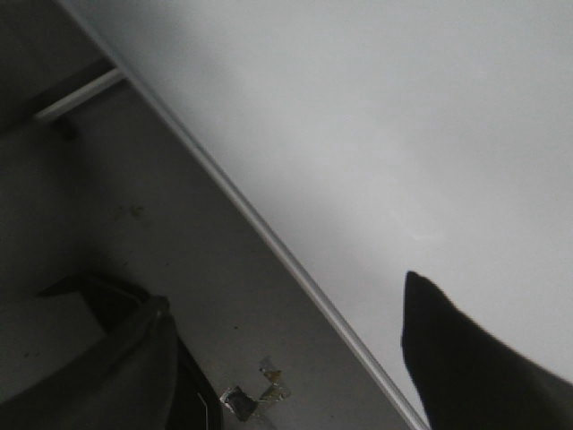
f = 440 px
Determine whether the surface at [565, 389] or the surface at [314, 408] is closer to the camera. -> surface at [565, 389]
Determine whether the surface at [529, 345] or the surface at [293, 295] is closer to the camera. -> surface at [529, 345]
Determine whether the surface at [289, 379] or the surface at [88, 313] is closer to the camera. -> surface at [88, 313]
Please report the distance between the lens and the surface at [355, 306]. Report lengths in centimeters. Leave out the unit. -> 40.0
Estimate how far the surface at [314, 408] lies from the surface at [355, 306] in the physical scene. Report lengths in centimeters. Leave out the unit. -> 73.3
